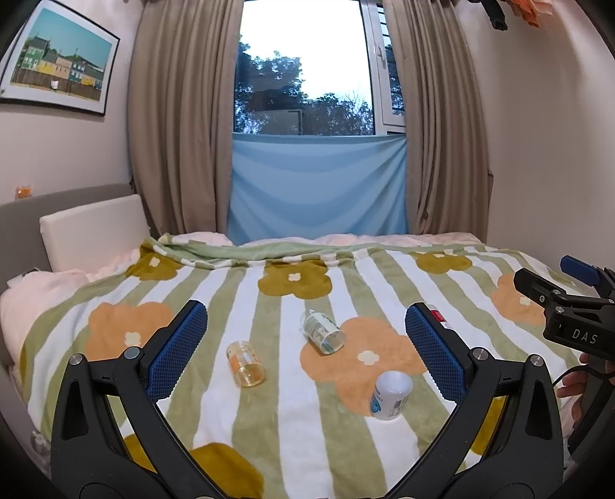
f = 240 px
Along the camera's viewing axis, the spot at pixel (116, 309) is 0.442 m out.
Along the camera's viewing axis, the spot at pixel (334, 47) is 1.121 m out.
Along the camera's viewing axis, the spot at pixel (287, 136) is 1.235 m out.
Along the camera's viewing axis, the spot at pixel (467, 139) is 1.096 m out.
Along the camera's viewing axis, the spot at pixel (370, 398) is 0.332 m out.
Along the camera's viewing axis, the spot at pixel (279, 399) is 0.338 m out.
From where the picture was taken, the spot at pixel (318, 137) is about 1.258 m away.
